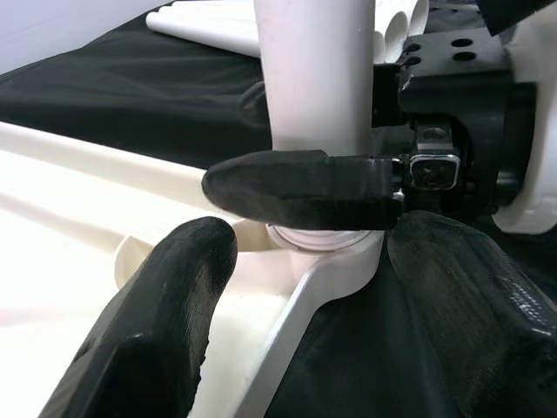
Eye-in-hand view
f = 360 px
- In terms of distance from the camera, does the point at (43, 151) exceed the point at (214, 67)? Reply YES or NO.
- NO
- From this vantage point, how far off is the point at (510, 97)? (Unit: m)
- 0.091 m
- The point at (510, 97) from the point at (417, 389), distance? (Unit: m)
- 0.107 m
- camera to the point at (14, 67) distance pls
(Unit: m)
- 0.452 m
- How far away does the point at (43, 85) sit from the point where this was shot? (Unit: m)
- 0.376 m
